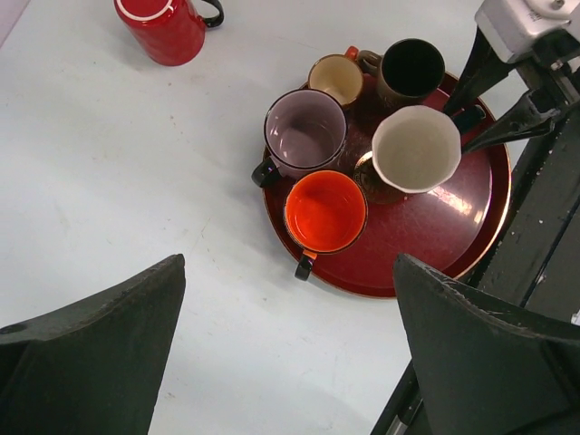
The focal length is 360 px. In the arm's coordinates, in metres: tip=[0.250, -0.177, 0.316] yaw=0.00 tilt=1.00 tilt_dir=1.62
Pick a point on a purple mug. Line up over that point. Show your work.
Purple mug: at (304, 124)
Going straight down, the gripper lands at: (306, 262)
Gap right in the image ≈ -0.002 m
Gap up in the image ≈ 0.174 m
Image right, in the arm's axes = (cos(yaw), sin(yaw)) = (cos(0.00), sin(0.00)) = (1.000, 0.000)
Image up, in the arm's axes = (-sin(yaw), cos(yaw)) = (0.000, 1.000)
Move = gap right × image right + gap up × image up = -0.002 × (1.000, 0.000) + 0.174 × (0.000, 1.000) = (-0.002, 0.174) m
Target = tip + move = (0.250, -0.177) + (-0.002, 0.174) = (0.248, -0.003) m
Length of the move = √((-0.002)² + 0.174²) = 0.174 m
Lined up already (within 0.02 m)? 0.174 ≥ 0.02, so no
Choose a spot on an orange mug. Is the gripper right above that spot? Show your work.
Orange mug: at (324, 207)
Going straight down, the gripper lands at: (306, 262)
Gap right in the image ≈ 0.022 m
Gap up in the image ≈ 0.068 m
Image right, in the arm's axes = (cos(yaw), sin(yaw)) = (cos(0.00), sin(0.00)) = (1.000, 0.000)
Image up, in the arm's axes = (-sin(yaw), cos(yaw)) = (0.000, 1.000)
Move = gap right × image right + gap up × image up = 0.022 × (1.000, 0.000) + 0.068 × (0.000, 1.000) = (0.022, 0.068) m
Target = tip + move = (0.250, -0.177) + (0.022, 0.068) = (0.272, -0.109) m
Length of the move = √(0.022² + 0.068²) = 0.071 m
Lined up (within 0.02 m)? 0.071 ≥ 0.02, so no
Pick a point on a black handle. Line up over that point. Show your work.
Black handle: at (266, 174)
Going straight down, the gripper lands at: (306, 262)
Gap right in the image ≈ -0.042 m
Gap up in the image ≈ 0.095 m
Image right, in the arm's axes = (cos(yaw), sin(yaw)) = (cos(0.00), sin(0.00)) = (1.000, 0.000)
Image up, in the arm's axes = (-sin(yaw), cos(yaw)) = (0.000, 1.000)
Move = gap right × image right + gap up × image up = -0.042 × (1.000, 0.000) + 0.095 × (0.000, 1.000) = (-0.042, 0.095) m
Target = tip + move = (0.250, -0.177) + (-0.042, 0.095) = (0.208, -0.082) m
Length of the move = √((-0.042)² + 0.095²) = 0.104 m
Lined up already (within 0.02 m)? 0.104 ≥ 0.02, so no
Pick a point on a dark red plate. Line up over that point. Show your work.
Dark red plate: at (448, 226)
Going straight down, the gripper lands at: (306, 262)
Gap right in the image ≈ 0.177 m
Gap up in the image ≈ 0.044 m
Image right, in the arm's axes = (cos(yaw), sin(yaw)) = (cos(0.00), sin(0.00)) = (1.000, 0.000)
Image up, in the arm's axes = (-sin(yaw), cos(yaw)) = (0.000, 1.000)
Move = gap right × image right + gap up × image up = 0.177 × (1.000, 0.000) + 0.044 × (0.000, 1.000) = (0.177, 0.044) m
Target = tip + move = (0.250, -0.177) + (0.177, 0.044) = (0.427, -0.133) m
Length of the move = √(0.177² + 0.044²) = 0.182 m
Lined up already (within 0.02 m)? 0.182 ≥ 0.02, so no
